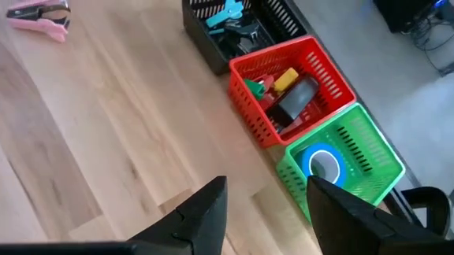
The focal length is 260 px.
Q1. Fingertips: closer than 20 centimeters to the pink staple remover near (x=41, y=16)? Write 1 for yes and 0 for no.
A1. 0

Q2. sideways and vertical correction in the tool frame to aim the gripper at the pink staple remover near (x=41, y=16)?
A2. 9.0 inches left; 3.4 inches up.

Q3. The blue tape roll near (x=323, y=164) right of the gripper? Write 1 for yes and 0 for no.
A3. 1

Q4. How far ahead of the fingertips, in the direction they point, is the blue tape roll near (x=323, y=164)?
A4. About 6.7 inches.

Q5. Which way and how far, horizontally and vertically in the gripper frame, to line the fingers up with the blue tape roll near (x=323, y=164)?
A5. 3.0 inches right; 2.8 inches down.

